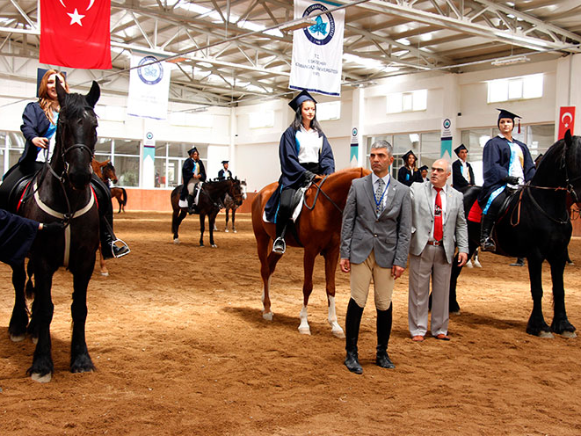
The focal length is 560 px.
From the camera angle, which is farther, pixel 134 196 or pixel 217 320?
pixel 134 196

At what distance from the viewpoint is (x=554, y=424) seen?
3.62 m

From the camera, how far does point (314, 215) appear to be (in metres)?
5.95

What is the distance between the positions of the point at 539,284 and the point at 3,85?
29643mm

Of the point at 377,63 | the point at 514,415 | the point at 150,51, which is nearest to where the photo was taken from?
the point at 514,415

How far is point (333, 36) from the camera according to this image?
41.5 feet

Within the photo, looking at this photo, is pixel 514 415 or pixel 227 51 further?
pixel 227 51

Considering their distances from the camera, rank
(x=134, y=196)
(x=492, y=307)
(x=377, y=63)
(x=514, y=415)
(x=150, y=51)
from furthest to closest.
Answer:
(x=134, y=196) > (x=377, y=63) > (x=150, y=51) > (x=492, y=307) > (x=514, y=415)

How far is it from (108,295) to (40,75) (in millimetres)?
10557

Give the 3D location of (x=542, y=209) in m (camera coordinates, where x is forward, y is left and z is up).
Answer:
(6.15, -2.76, 0.09)

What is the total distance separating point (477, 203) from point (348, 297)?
2208 mm

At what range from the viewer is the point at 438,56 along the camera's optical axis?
76.4 feet

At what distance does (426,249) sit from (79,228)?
3.33m

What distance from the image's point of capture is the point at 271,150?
33599 mm

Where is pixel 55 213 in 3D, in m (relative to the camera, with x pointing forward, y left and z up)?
(4.34, 1.81, 0.04)

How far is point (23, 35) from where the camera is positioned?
2581cm

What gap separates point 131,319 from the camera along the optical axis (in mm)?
6351

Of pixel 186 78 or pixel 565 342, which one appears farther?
pixel 186 78

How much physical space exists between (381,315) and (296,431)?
1.60 meters

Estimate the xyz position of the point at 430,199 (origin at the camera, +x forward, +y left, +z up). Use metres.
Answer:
(5.69, -1.41, 0.18)

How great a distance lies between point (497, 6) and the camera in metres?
17.5

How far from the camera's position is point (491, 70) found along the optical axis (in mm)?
22188

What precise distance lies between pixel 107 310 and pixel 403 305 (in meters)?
3.76
